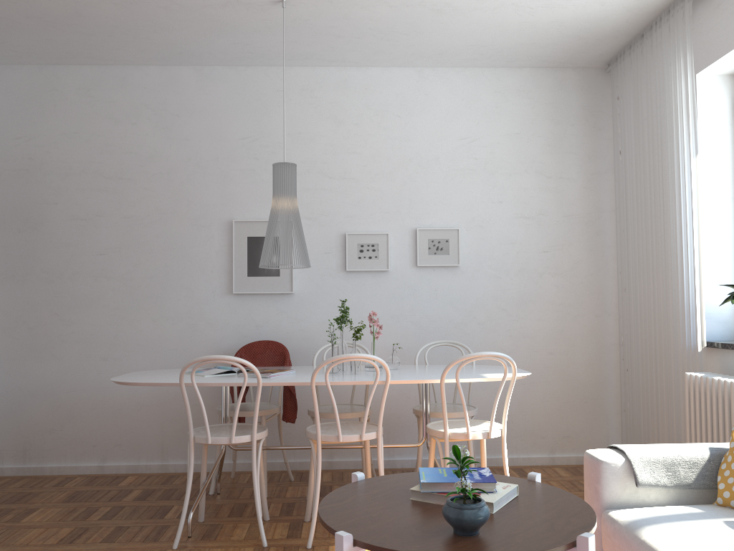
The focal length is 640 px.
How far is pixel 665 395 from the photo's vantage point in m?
3.83

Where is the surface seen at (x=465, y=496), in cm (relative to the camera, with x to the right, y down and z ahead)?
(20, 42, 127)

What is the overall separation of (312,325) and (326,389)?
467 millimetres

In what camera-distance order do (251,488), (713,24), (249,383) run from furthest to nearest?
(251,488) → (713,24) → (249,383)

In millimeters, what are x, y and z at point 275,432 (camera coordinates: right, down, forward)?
(-651, 1041, 4524)

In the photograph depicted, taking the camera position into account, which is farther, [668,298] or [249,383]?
[668,298]

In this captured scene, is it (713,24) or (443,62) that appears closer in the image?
(713,24)

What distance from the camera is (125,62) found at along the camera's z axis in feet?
14.9

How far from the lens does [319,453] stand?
3.11 m

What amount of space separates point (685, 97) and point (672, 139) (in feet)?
0.84

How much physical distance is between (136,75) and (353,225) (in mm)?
1898

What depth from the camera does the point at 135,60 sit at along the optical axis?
4499 millimetres

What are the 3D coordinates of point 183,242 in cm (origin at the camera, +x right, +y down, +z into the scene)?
(-132, -32, 455)

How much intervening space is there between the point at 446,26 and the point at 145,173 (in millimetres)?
2319

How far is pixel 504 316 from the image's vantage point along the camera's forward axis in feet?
15.2

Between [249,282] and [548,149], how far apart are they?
7.86ft

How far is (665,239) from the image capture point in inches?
150

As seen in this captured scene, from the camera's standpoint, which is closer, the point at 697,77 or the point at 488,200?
the point at 697,77

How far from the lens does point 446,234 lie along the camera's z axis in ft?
15.0

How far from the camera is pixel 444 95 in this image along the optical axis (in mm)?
4672

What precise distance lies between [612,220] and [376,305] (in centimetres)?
185

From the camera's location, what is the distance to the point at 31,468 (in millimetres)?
4430

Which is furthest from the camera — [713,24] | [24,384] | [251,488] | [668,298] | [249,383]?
[24,384]
